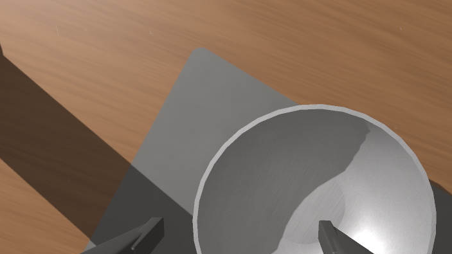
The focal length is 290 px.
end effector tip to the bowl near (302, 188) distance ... 11.3 cm.
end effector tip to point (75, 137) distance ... 19.1 cm.
